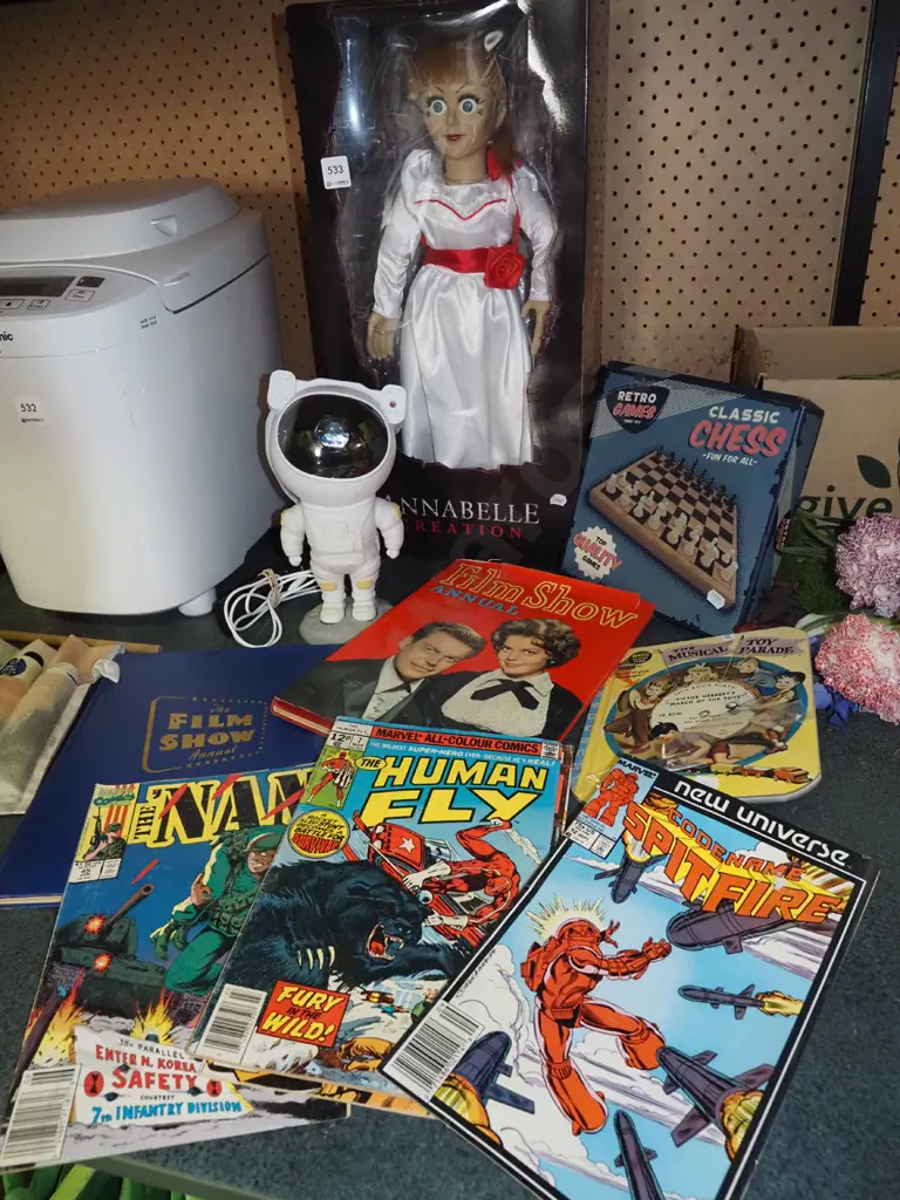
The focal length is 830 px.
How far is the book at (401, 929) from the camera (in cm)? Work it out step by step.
Opposite edges: (467, 735), (312, 1079)
Actual size ~ 23.1 cm
Size in pixels = sqrt((467 - 312)**2 + (1079 - 735)**2) = 377 px
Depth = focal length * actual size / size in pixels = 830 * 23.1 / 377 = 50.9 cm
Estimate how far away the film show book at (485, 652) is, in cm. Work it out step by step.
Opposite edges: (272, 710), (652, 609)
Actual size ~ 33.8 cm
Size in pixels = sqrt((652 - 272)**2 + (710 - 609)**2) = 393 px
Depth = focal length * actual size / size in pixels = 830 * 33.8 / 393 = 71.4 cm
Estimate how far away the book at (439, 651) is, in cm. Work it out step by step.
Opposite edges: (273, 712), (651, 608)
Actual size ~ 33.7 cm
Size in pixels = sqrt((651 - 273)**2 + (712 - 608)**2) = 392 px
Depth = focal length * actual size / size in pixels = 830 * 33.7 / 392 = 71.4 cm
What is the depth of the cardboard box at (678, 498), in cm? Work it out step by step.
Opposite edges: (723, 383), (668, 619)
Actual size ~ 23.1 cm
Size in pixels = sqrt((723 - 668)**2 + (619 - 383)**2) = 242 px
Depth = focal length * actual size / size in pixels = 830 * 23.1 / 242 = 79.2 cm
